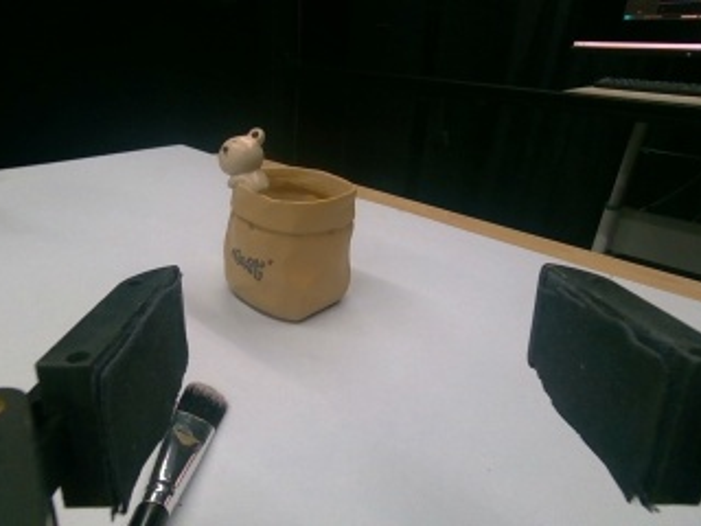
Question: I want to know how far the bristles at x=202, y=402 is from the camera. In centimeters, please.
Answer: 21.1

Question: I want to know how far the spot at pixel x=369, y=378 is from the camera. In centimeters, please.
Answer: 25.3

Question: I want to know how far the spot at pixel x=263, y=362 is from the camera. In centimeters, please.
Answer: 25.5

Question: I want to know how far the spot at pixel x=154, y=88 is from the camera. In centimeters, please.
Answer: 113.4

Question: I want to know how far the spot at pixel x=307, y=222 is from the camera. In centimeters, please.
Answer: 26.4

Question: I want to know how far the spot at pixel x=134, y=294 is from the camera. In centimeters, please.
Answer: 8.0

